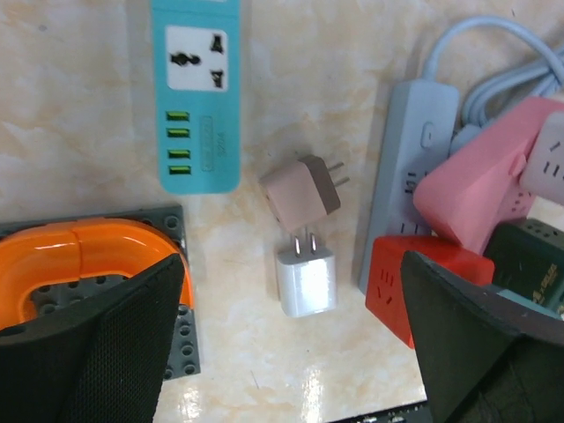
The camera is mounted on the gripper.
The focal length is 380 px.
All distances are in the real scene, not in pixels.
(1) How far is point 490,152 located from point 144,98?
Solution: roughly 23.2 cm
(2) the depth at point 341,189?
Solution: Roughly 29.7 cm from the viewpoint.
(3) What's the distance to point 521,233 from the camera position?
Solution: Looks like 26.9 cm.
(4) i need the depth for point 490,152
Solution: Close to 25.4 cm.
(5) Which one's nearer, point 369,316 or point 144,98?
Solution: Looks like point 144,98.
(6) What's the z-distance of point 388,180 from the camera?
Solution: Approximately 28.6 cm.
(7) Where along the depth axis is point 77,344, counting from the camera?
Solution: 7.3 cm, roughly.
